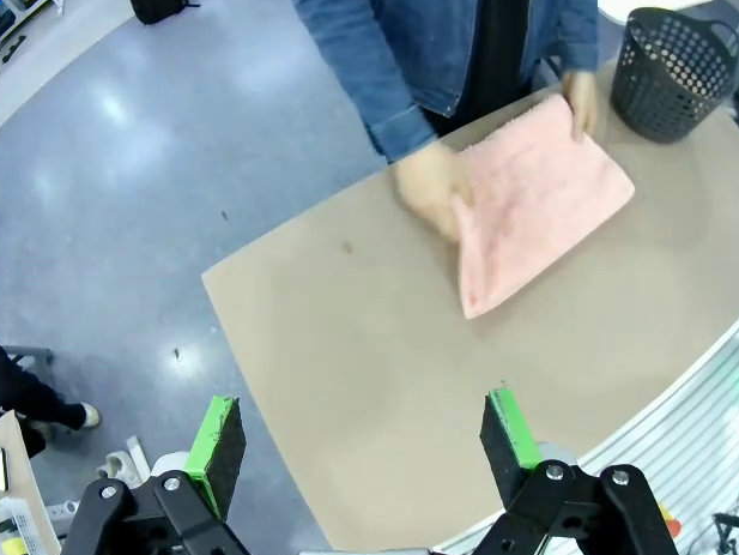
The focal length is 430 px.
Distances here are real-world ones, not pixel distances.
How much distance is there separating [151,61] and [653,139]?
2683 millimetres

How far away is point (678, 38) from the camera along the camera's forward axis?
0.636 m

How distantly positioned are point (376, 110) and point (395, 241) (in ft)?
0.783

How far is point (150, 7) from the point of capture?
2.258 meters

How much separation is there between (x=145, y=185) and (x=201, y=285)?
2.217 ft

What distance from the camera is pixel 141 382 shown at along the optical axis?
164.1 centimetres

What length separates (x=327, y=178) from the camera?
1.789 m

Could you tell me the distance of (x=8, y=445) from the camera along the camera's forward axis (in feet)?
2.817

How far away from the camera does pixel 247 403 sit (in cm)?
158.3

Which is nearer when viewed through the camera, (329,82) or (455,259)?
(455,259)

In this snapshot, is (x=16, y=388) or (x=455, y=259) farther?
(x=16, y=388)

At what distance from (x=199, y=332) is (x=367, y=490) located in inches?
49.64

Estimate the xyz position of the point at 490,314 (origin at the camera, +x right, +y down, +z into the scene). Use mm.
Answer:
(193, 59, 675)

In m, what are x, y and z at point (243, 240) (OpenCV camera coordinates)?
(-0.524, -0.155, 1.756)

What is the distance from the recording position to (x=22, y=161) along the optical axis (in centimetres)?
219.9

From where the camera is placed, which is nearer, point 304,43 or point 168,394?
point 168,394

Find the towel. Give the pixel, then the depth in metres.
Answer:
[540, 204], 0.697 metres

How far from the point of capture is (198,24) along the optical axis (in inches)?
89.90
